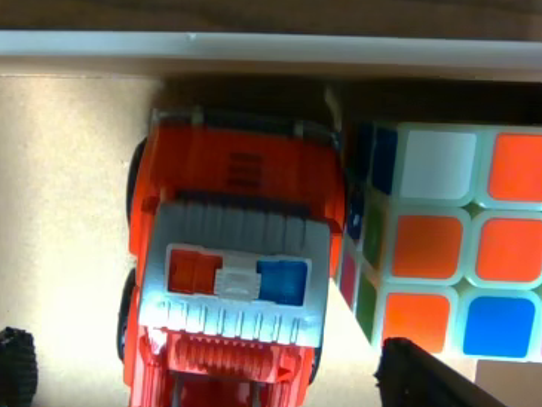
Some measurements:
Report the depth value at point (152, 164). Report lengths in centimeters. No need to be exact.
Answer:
12
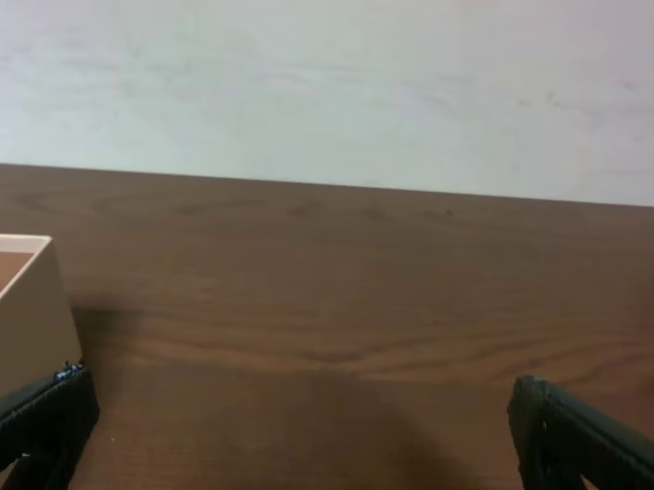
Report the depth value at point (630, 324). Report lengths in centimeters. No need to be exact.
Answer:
41
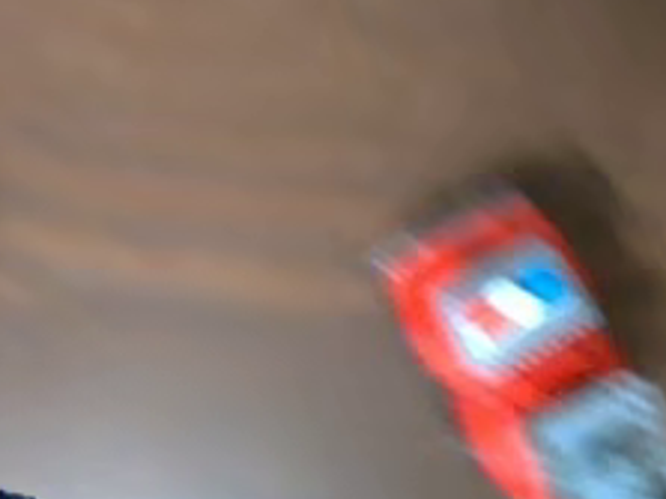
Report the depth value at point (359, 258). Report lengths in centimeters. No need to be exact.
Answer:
35
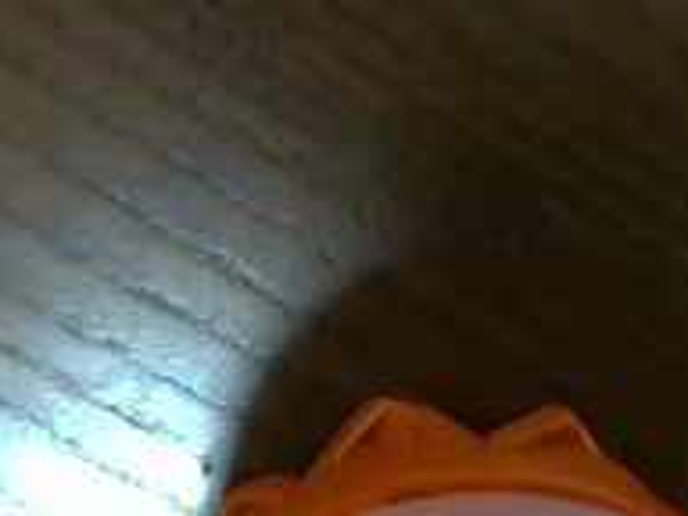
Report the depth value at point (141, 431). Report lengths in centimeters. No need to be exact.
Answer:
11
